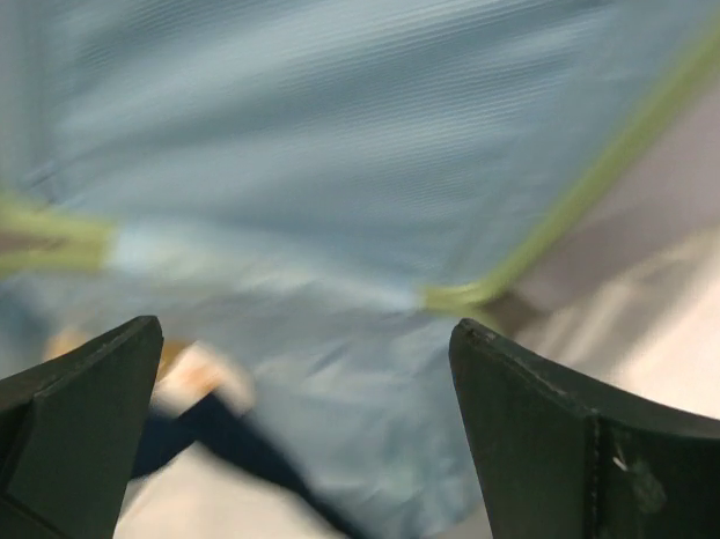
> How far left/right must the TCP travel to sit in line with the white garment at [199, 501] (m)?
left 0.07
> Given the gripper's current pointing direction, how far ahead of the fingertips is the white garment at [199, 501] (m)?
0.01
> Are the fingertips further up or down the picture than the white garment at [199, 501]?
up
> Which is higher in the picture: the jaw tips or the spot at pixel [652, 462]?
the jaw tips
